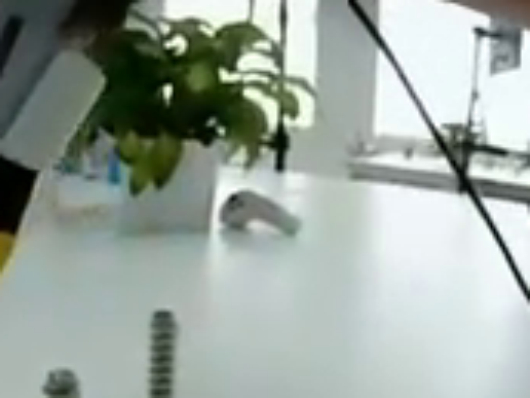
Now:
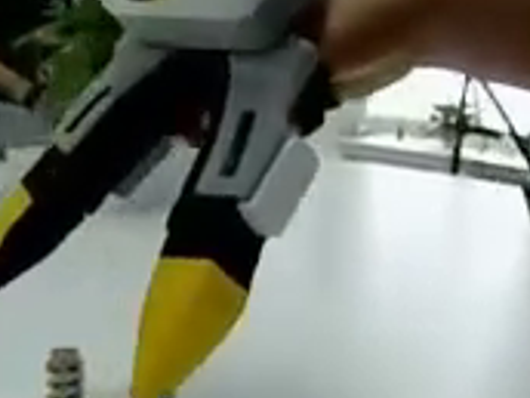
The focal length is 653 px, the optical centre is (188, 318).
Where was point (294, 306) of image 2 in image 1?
[290, 326]
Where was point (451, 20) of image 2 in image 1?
moved
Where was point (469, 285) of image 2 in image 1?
[471, 301]
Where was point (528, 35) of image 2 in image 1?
moved
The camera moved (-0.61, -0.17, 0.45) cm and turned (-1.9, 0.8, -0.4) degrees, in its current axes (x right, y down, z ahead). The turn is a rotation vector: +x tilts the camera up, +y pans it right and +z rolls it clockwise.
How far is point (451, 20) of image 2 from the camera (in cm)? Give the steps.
Same point in image 1: it moved, so can't triangulate
Estimated depth ≈ 23.1 cm
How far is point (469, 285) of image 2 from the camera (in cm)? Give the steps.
Same point in image 1: (471, 301)
Lens distortion: too large to triangulate
Estimated depth ≈ 59.7 cm
